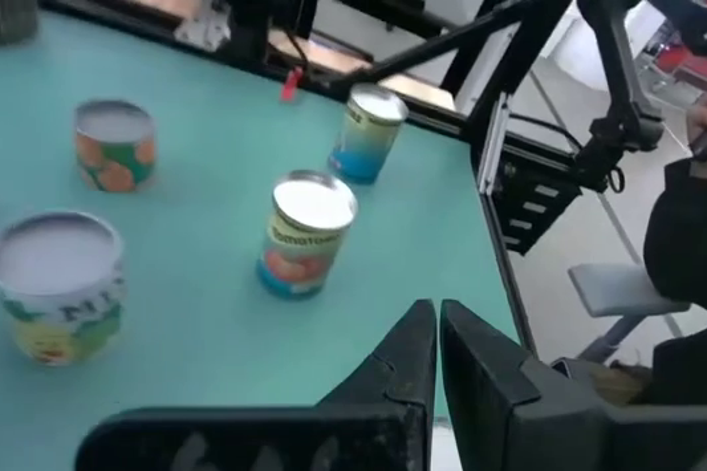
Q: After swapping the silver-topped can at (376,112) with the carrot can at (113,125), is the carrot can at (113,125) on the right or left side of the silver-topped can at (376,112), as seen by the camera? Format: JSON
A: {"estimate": "right"}
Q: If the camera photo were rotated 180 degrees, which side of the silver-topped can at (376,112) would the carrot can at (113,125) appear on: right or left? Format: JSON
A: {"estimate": "right"}
